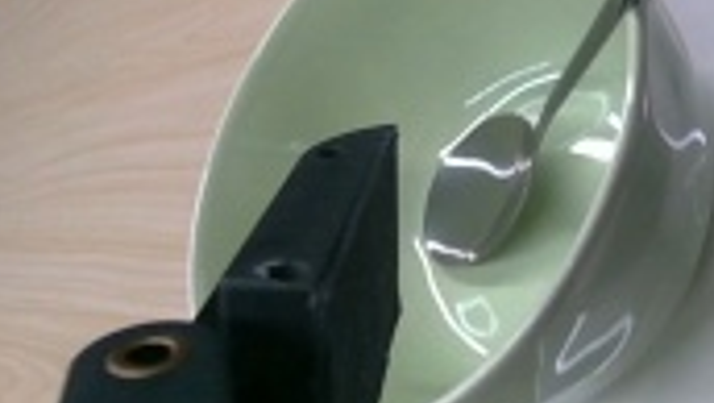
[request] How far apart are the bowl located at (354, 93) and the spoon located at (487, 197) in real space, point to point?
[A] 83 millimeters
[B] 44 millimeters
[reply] B
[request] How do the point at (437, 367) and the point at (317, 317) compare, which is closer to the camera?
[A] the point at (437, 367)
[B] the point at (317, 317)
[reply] B
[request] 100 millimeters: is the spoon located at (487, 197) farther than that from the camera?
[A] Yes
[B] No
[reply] A
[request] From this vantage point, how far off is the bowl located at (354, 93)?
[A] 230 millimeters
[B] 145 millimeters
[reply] A
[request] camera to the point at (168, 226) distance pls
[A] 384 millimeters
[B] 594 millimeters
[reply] A
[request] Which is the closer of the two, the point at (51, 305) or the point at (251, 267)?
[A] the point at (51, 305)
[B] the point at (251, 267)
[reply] B
